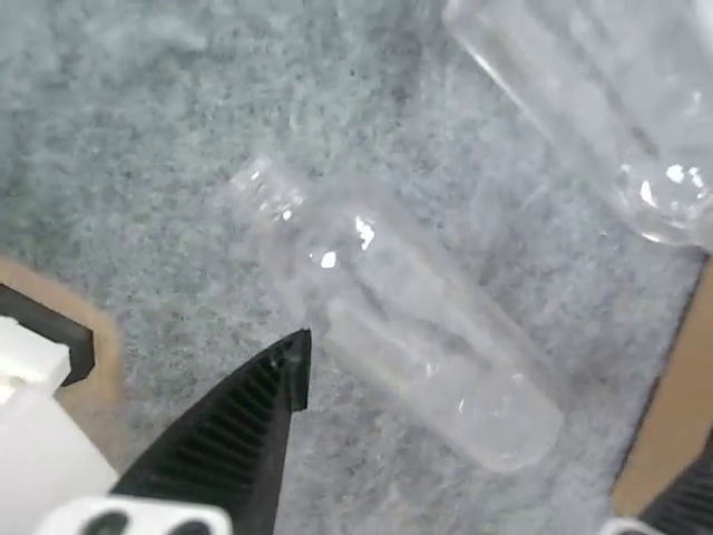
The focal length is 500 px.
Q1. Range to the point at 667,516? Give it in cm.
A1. Approximately 7.9 cm.

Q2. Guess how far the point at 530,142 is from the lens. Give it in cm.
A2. It's about 15.4 cm away.

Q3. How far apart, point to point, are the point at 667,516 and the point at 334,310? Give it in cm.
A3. I get 10.7 cm.

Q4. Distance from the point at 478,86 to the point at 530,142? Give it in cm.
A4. ~2.4 cm

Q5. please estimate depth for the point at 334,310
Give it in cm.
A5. It's about 16.5 cm away.

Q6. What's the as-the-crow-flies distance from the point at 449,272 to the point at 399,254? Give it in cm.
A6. About 1.9 cm, straight-line.

